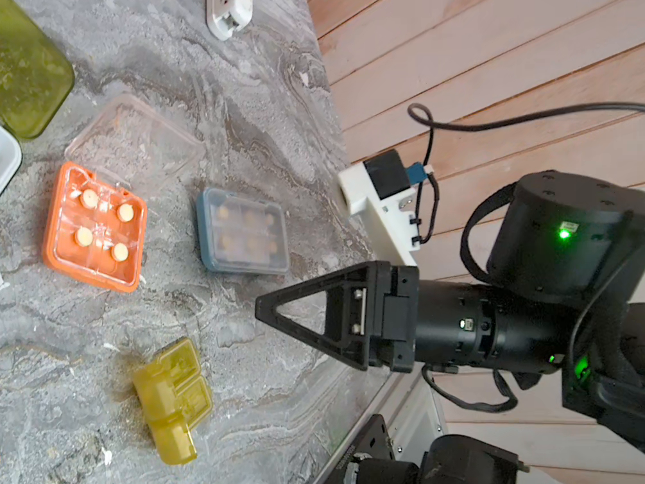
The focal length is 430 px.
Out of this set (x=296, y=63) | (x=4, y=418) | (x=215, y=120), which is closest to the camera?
(x=4, y=418)

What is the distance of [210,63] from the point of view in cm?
41.4

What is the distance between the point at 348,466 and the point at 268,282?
0.681ft

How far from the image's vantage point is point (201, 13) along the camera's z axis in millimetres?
418

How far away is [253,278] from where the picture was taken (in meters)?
0.40

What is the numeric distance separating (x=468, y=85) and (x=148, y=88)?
470mm

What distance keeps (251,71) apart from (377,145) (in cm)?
29.9

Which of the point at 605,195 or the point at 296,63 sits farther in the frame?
the point at 296,63

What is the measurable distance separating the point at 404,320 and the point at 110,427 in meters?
0.20

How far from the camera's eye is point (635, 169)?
63.5 centimetres

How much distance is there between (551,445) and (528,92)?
0.46m

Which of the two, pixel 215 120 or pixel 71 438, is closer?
pixel 71 438

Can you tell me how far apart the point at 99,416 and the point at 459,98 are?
1.991 ft

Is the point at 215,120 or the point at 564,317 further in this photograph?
the point at 215,120

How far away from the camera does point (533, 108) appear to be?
25.83 inches

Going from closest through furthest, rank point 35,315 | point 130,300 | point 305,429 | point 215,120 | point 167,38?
point 35,315, point 130,300, point 167,38, point 215,120, point 305,429

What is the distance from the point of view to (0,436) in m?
0.18

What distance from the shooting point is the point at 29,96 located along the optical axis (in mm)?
241

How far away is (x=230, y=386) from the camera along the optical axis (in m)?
0.35

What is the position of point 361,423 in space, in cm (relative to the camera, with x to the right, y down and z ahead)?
(4.3, 20.3, 53.1)

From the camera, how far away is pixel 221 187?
1.287 ft

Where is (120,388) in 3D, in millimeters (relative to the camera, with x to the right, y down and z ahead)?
(-130, 90, 255)

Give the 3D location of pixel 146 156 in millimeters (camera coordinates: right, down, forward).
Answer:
(-135, -63, 318)
